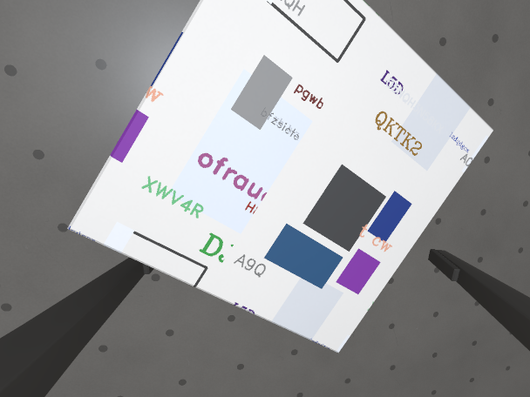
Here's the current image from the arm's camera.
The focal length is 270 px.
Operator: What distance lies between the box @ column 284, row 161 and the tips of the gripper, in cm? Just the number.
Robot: 4.8
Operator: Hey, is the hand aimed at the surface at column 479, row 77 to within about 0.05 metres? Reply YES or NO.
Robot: NO.
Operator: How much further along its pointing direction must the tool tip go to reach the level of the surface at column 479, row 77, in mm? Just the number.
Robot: 45
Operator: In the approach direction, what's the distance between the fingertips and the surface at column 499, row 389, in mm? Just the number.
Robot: 40
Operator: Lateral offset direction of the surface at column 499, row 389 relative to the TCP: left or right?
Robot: right
